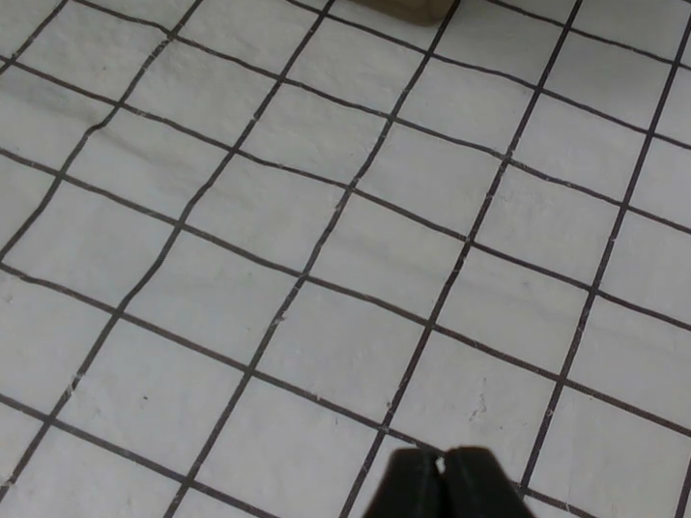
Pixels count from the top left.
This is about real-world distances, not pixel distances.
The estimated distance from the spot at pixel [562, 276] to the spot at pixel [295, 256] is 9.6 cm.
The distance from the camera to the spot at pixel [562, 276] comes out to 31.1 cm.
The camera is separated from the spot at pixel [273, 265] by 31.0 cm.
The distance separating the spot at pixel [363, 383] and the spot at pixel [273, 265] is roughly 5.5 cm.
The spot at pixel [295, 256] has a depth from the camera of 31.2 cm.
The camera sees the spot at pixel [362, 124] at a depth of 34.4 cm.
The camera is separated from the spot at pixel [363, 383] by 28.8 cm.
